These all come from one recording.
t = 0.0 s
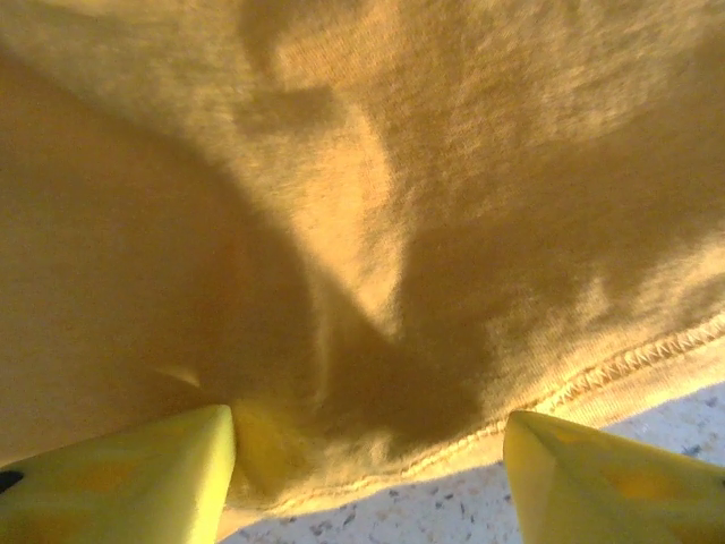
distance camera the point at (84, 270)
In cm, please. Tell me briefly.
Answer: The depth is 9.5 cm.
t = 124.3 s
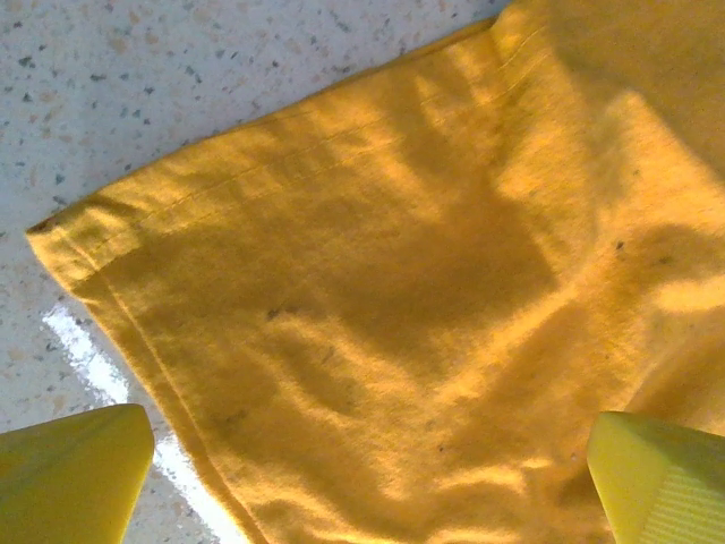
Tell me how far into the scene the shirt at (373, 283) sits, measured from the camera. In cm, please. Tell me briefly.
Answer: Estimated at 14.1 cm.
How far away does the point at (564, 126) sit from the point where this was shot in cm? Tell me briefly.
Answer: I'd say 14.4 cm.
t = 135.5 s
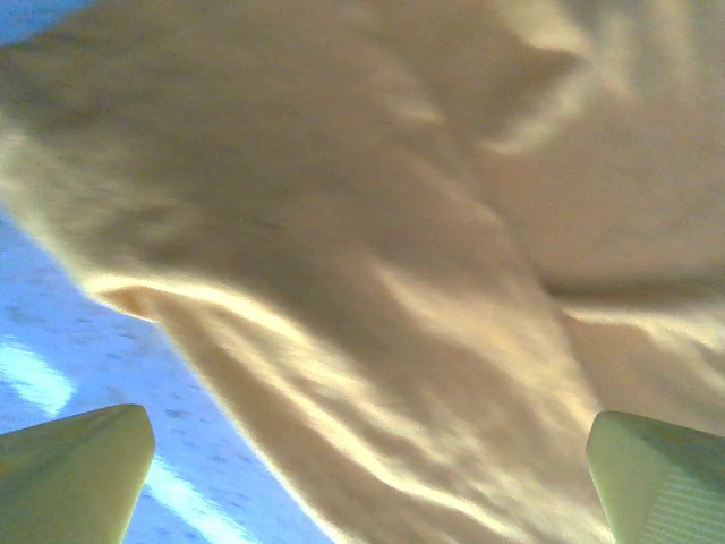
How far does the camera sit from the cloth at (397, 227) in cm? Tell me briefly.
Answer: Somewhere near 16.9 cm.
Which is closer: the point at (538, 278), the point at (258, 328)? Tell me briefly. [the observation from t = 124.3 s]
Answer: The point at (258, 328) is nearer.
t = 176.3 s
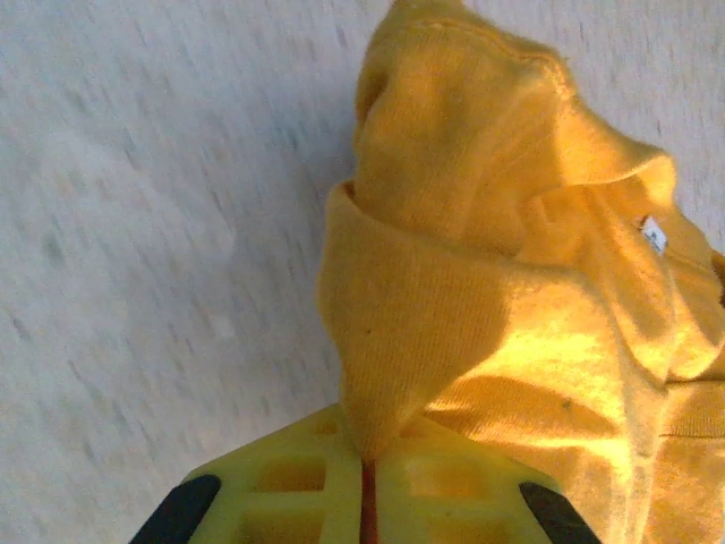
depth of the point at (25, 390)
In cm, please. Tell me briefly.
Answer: The depth is 11.7 cm.
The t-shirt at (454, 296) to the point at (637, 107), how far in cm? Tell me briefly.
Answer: I'd say 20.3 cm.
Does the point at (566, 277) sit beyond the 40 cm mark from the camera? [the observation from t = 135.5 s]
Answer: nope
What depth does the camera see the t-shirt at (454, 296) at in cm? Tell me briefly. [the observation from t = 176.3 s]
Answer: I'd estimate 7.5 cm.
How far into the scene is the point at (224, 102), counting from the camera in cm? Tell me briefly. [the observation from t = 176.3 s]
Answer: Maybe 13.9 cm.
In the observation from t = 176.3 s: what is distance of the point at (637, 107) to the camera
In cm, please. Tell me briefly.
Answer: About 21.5 cm.
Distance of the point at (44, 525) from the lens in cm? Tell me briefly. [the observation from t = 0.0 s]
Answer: 6.0 cm from the camera.
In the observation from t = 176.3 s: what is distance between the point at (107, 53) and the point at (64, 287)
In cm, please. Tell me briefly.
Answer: About 6.8 cm.
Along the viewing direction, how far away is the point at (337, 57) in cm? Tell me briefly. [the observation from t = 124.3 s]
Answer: 13.2 cm from the camera.
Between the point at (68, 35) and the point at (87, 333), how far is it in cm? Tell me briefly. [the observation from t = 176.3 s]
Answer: ~8.4 cm
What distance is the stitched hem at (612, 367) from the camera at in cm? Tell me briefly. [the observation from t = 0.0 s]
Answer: It's 9.6 cm away.
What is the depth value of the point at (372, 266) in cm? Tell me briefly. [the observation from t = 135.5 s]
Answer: Roughly 16.8 cm from the viewpoint.
